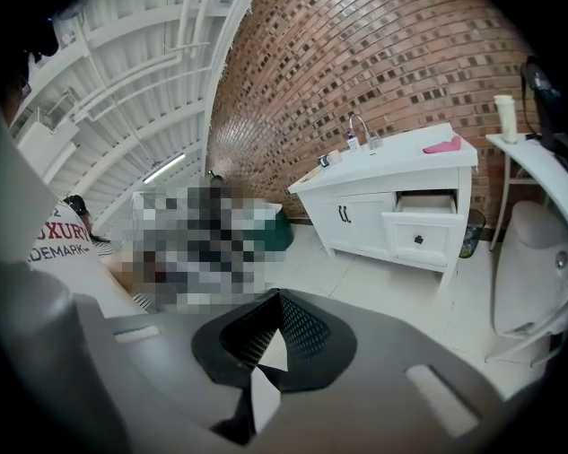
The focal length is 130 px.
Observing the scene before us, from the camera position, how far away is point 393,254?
2.251ft

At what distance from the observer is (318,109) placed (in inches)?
43.24

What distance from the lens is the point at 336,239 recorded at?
3.483 ft

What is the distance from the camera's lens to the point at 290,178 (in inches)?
78.86

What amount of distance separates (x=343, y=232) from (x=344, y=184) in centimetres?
37.9

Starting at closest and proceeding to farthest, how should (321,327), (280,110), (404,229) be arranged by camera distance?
(321,327) → (404,229) → (280,110)

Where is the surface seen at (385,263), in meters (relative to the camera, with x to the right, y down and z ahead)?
(0.727, 0.264, 0.825)

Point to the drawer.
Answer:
(420, 233)

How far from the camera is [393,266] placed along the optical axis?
0.768 m

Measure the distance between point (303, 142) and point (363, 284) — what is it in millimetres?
1605

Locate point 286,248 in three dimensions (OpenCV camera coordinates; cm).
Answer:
(3.6, 29.9, 182.0)

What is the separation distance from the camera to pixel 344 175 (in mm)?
676

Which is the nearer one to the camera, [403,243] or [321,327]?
[321,327]

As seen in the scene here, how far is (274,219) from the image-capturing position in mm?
1807

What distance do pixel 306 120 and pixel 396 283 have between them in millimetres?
1724

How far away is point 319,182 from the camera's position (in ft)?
2.754

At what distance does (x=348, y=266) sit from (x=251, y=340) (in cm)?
111.4

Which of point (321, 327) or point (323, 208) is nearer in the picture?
point (321, 327)
